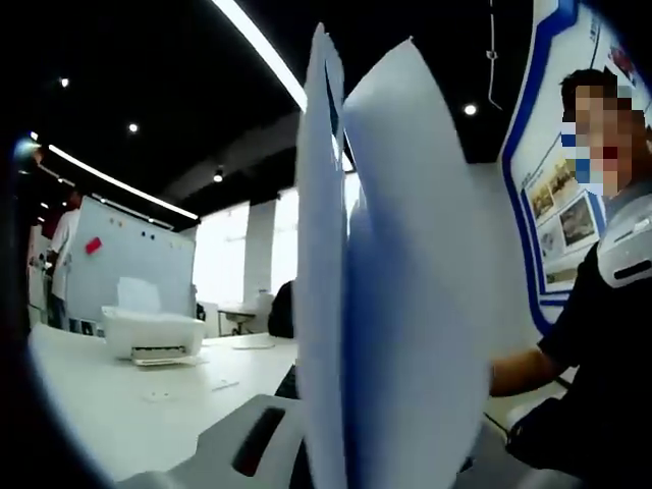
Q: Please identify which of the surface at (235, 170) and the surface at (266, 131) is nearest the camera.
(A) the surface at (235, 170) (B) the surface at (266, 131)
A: B
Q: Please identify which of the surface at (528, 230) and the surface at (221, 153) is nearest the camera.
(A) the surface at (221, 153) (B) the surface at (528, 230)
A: B
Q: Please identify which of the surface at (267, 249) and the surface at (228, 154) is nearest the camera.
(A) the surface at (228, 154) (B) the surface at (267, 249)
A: A
